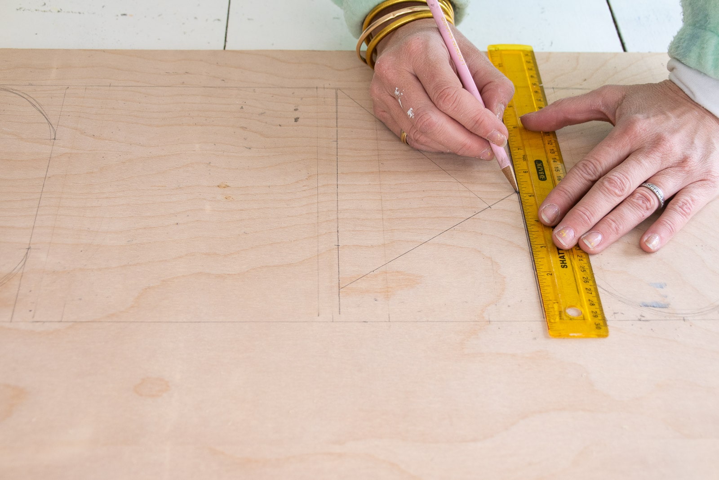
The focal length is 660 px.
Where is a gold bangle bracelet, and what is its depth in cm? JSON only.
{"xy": [383, 21], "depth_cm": 56.1}
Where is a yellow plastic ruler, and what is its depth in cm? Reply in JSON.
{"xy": [535, 187], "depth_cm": 53.6}
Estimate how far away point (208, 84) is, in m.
0.579
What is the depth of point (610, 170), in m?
0.513
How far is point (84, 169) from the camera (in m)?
0.522
